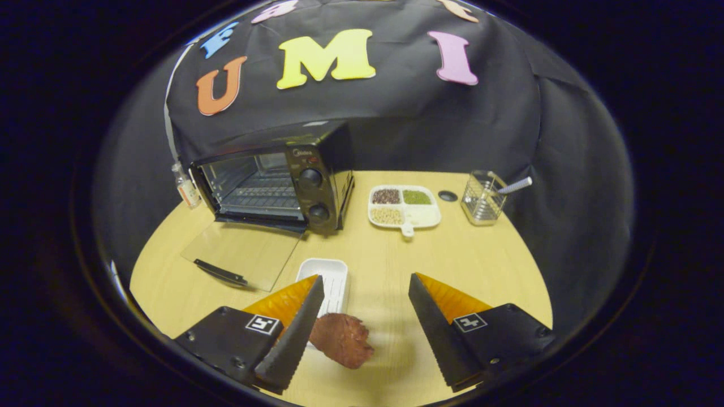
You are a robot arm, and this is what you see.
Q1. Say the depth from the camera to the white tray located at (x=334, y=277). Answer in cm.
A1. 25.7 cm

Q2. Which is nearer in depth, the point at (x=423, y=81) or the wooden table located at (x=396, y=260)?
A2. the wooden table located at (x=396, y=260)

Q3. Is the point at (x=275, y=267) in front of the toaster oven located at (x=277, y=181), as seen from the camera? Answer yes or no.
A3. yes

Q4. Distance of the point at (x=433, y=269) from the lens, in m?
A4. 0.271 m

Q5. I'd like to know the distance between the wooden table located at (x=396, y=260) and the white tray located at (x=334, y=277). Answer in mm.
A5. 109 mm

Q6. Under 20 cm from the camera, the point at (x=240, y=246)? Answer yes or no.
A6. no

